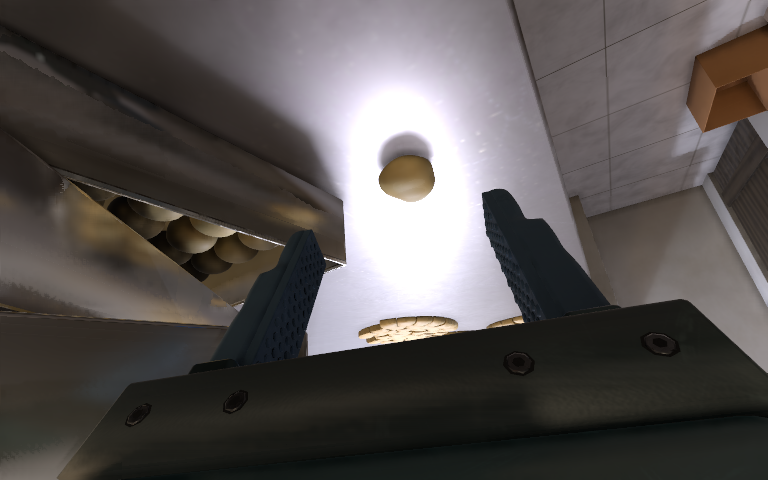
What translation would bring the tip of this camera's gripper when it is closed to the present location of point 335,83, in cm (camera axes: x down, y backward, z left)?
(-8.8, -5.3, 3.5)

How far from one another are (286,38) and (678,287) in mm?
2710

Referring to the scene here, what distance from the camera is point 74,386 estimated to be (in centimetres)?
12.9

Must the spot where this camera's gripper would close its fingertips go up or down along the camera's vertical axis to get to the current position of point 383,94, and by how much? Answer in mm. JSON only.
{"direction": "up", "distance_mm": 86}

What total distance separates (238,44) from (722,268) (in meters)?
2.790

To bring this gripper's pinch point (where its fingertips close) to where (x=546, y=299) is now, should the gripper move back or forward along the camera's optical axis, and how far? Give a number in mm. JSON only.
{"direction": "back", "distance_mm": 69}

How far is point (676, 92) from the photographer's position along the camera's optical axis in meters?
1.440

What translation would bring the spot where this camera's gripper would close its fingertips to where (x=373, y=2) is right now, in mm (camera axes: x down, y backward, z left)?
(-108, -13, 11)

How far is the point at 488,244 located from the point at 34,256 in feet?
1.418

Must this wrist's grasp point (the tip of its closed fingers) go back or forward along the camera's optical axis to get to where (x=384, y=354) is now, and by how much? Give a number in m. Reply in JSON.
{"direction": "back", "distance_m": 0.088}

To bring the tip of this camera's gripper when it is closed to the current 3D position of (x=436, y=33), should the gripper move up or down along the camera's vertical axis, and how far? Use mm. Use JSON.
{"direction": "up", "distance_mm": 104}

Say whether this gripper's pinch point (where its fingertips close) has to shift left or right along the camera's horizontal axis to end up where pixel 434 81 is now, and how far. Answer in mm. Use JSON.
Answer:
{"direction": "right", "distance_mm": 24}

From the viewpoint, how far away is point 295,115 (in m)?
0.226

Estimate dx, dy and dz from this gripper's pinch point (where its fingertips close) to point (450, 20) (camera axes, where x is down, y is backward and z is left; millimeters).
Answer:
(-107, -24, -27)

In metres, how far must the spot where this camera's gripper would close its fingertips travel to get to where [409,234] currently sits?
0.263

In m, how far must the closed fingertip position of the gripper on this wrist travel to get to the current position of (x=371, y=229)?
0.241

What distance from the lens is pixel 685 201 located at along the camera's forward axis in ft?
7.328

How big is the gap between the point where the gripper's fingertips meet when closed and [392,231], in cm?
25.0

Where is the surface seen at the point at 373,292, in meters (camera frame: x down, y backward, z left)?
(0.096, -0.637, 0.019)

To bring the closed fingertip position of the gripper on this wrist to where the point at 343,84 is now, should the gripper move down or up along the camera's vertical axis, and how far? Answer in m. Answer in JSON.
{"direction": "up", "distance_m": 0.088}
